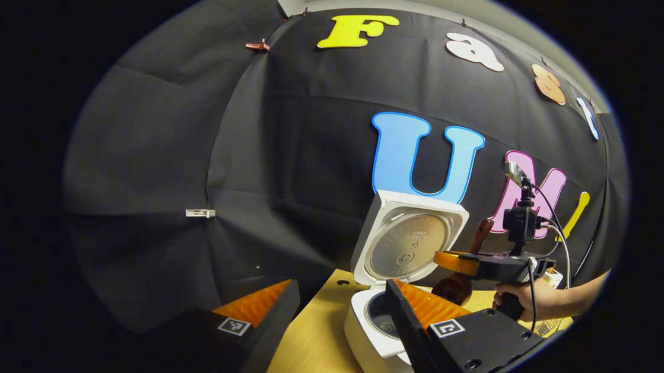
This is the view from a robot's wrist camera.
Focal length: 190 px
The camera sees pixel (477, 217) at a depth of 43.6 centimetres.
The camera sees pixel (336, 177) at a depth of 55.1 centimetres.
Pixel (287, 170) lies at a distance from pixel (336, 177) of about 16.2 centimetres.
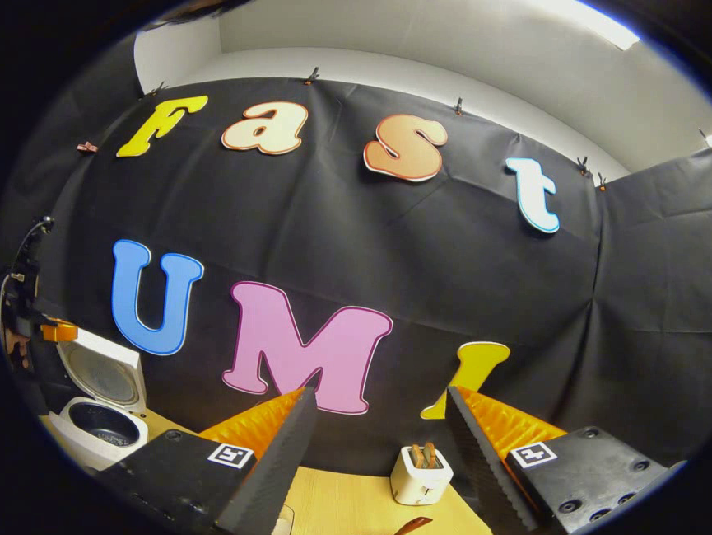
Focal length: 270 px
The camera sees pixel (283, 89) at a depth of 68.5 centimetres.
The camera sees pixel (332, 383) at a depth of 54.7 centimetres.
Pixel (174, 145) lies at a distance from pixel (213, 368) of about 71.1 centimetres.
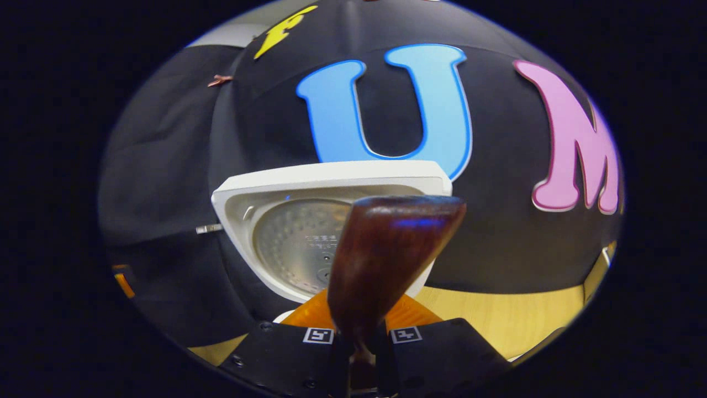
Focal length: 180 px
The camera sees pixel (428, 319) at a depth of 7.6 centimetres.
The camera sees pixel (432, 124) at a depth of 22.5 centimetres.
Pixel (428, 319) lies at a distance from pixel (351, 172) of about 12.8 centimetres.
